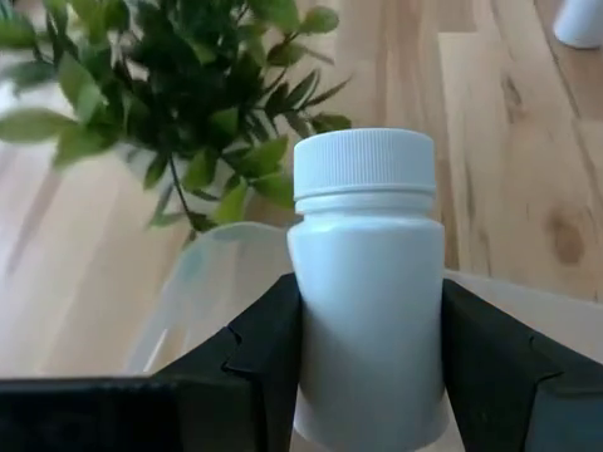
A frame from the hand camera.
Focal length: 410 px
**nearer the camera? the spot at pixel 430,315 or the spot at pixel 478,251
Answer in a sentence.**
From the camera's viewpoint, the closer of the spot at pixel 430,315 and the spot at pixel 478,251 is the spot at pixel 430,315.

**How long would a straight line from the spot at pixel 128,84 to the spot at pixel 79,345 be? Reply in plain English.**
Straight-line distance, the spot at pixel 128,84 to the spot at pixel 79,345: 14.6cm.

**I'd like the distance from the camera to the spot at pixel 128,84. Answer in a sentence.**
In camera coordinates, the spot at pixel 128,84 has a depth of 17.4cm.

**How far does the spot at pixel 72,435 lie from the point of view of this shot? Answer in a sentence.**
From the lens, the spot at pixel 72,435 is about 3.8cm away.

**Which lies at the greater depth: the spot at pixel 79,345 or the spot at pixel 593,369? Answer in a sentence.**
As for the spot at pixel 79,345 and the spot at pixel 593,369, the farther away is the spot at pixel 79,345.

**Roughly how far is the spot at pixel 430,315 from the spot at pixel 300,337 in the actual scene? Answer in a sentence.**
The segment joining the spot at pixel 430,315 and the spot at pixel 300,337 has a length of 3.0cm.

